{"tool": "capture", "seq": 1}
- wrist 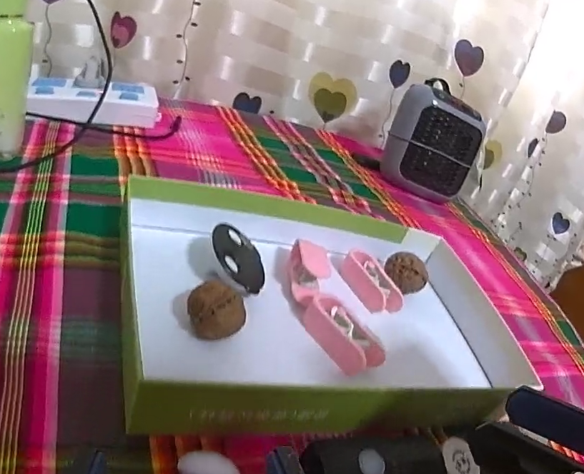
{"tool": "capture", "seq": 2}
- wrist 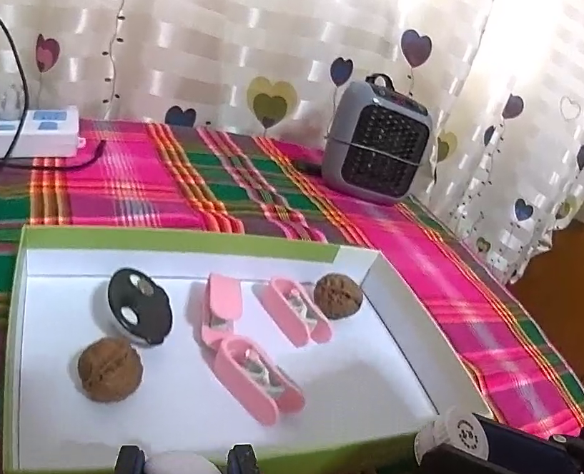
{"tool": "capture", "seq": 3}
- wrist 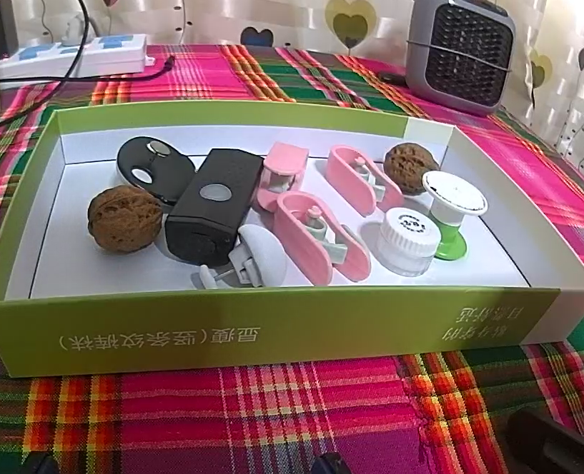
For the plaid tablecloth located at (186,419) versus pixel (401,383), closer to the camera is the plaid tablecloth located at (186,419).
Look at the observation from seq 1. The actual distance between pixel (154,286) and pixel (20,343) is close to 7.7 cm.
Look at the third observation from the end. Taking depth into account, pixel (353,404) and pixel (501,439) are 6.4 cm apart.
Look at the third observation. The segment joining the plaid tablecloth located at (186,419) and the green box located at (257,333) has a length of 3.4 cm.
